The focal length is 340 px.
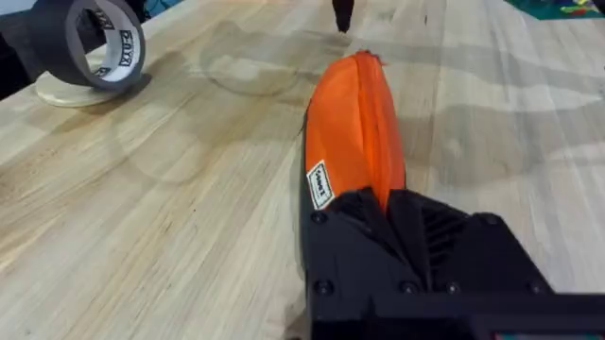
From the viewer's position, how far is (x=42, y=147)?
324 mm

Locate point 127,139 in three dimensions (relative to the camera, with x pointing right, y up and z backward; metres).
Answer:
(-0.171, 0.034, -0.340)

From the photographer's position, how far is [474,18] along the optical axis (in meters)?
0.646

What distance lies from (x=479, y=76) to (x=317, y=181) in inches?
14.16

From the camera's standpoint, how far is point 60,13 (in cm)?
30.5

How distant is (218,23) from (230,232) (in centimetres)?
41.3

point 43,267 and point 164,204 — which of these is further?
point 164,204

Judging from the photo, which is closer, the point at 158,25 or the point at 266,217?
the point at 266,217

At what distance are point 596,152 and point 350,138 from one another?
1.058ft

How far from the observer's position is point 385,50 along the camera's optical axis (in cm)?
52.3

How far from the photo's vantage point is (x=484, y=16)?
65.7 cm

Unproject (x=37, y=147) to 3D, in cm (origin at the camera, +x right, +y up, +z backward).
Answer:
(-24.7, 2.4, -32.3)

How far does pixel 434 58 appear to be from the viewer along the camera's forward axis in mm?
515

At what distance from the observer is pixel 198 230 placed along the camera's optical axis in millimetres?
268

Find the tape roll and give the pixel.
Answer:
(90, 49)

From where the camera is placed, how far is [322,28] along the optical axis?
1.859ft

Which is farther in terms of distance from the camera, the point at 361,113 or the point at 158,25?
the point at 158,25

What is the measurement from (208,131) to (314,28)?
308mm
